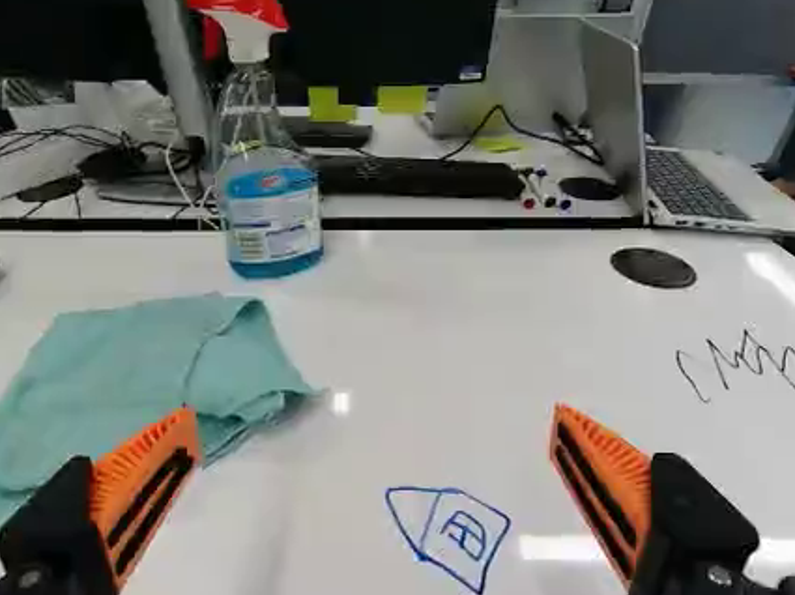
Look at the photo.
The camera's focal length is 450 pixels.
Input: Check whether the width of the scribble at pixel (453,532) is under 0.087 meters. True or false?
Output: True.
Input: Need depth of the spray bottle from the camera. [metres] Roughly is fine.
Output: 0.44 meters.
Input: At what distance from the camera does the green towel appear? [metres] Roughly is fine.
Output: 0.35 meters.
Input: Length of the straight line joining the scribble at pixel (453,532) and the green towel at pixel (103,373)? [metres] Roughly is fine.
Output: 0.29 meters.
